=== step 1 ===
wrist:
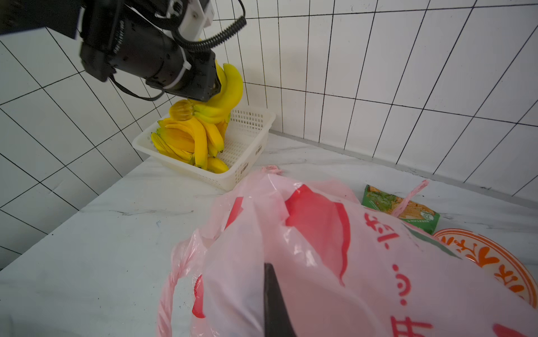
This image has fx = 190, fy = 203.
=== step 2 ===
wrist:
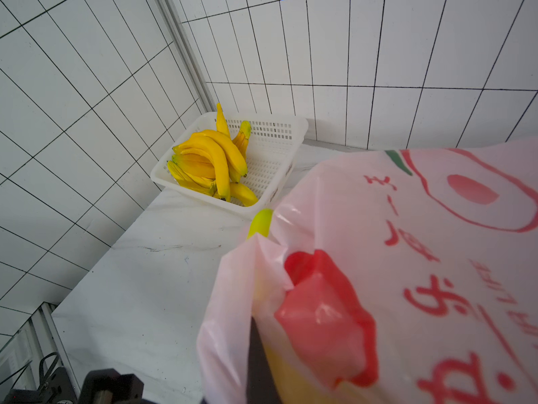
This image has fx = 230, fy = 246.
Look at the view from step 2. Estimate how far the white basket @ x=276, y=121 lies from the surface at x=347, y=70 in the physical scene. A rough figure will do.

About 17 centimetres apart.

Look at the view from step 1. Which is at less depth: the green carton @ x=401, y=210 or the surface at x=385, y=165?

The green carton @ x=401, y=210 is closest.

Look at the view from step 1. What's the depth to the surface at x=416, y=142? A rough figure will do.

It's 44 centimetres away.

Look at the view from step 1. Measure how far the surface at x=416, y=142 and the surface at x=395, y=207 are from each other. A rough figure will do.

~18 centimetres

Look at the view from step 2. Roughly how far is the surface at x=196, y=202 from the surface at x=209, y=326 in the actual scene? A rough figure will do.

The distance is about 54 centimetres.

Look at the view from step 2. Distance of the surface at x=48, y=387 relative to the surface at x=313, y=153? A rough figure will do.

About 72 centimetres.

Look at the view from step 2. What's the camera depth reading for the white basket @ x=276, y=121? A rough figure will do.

Roughly 56 centimetres.

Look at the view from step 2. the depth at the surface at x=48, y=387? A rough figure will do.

37 centimetres.

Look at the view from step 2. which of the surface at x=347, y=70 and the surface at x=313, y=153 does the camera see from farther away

The surface at x=313, y=153, it's more distant.

